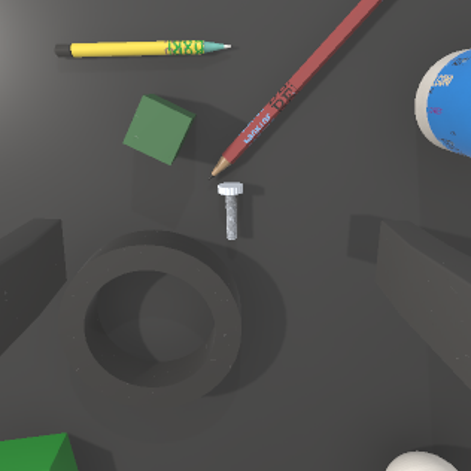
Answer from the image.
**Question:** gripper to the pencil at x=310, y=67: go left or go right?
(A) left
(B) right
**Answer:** (B)

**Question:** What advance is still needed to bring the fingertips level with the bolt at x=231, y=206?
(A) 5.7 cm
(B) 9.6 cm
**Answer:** (B)

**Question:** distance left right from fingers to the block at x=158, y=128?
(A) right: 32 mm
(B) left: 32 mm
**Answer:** (B)

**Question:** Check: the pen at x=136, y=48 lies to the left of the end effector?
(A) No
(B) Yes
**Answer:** (B)

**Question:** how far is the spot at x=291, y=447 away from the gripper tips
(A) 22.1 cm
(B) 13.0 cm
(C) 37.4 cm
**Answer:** (A)

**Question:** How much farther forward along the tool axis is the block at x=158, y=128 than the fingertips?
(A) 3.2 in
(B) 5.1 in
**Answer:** (A)

